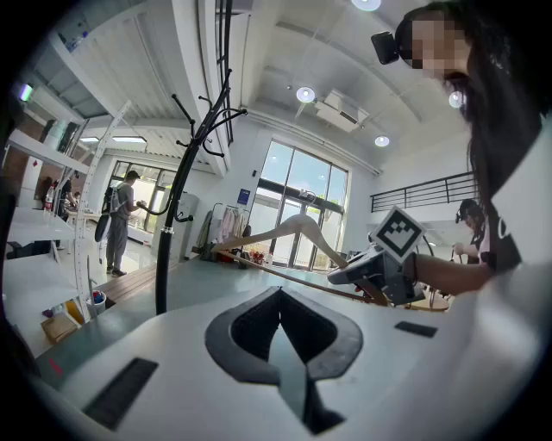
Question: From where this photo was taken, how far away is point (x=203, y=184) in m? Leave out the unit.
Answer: 3.57

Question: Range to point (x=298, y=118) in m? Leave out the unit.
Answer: 4.03

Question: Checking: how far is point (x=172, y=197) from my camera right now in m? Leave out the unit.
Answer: 0.42

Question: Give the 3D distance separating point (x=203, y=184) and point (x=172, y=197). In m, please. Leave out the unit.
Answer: 3.79

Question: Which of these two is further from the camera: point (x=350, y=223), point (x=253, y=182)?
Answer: point (x=350, y=223)

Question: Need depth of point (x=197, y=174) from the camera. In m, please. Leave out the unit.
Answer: 3.54

